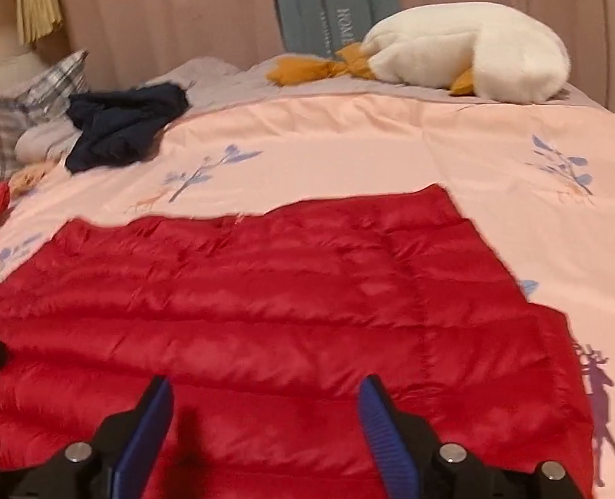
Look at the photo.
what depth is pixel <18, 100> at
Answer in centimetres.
87.5 centimetres

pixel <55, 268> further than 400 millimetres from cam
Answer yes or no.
no

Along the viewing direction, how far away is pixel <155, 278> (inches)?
7.4 inches

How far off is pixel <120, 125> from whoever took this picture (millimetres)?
699 millimetres

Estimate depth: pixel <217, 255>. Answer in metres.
0.223 metres

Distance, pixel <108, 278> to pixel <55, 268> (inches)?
4.7 inches

